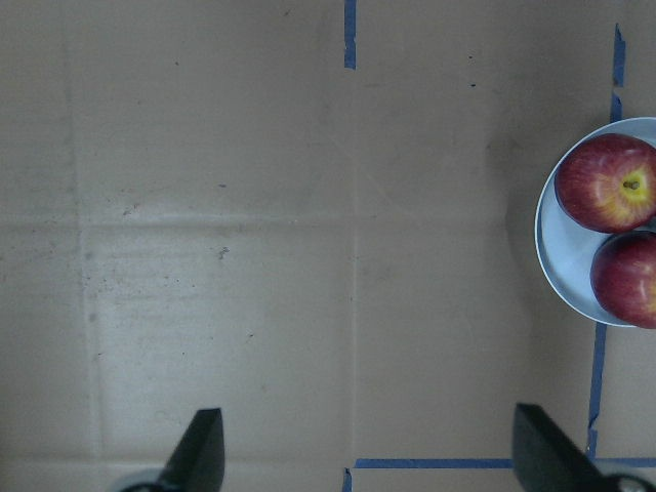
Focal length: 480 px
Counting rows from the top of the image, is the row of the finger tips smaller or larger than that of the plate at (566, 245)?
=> Larger.
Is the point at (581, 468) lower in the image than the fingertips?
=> Yes.
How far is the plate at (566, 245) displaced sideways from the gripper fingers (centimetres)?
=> 19.7cm to the right.
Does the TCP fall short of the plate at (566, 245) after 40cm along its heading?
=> No.
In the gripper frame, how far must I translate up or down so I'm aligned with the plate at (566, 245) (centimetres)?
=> 3.2cm up.
